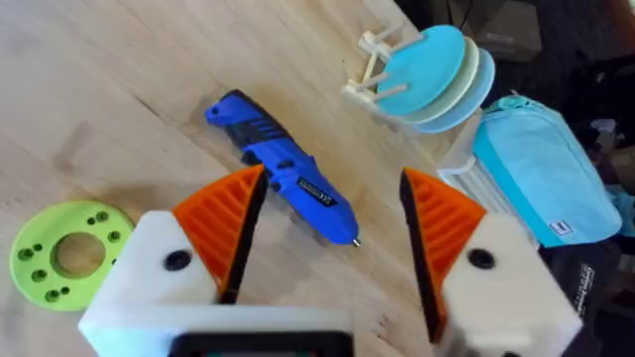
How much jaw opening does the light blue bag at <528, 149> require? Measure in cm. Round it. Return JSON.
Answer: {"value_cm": 10}
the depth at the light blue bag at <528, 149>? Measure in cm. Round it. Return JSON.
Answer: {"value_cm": 43}
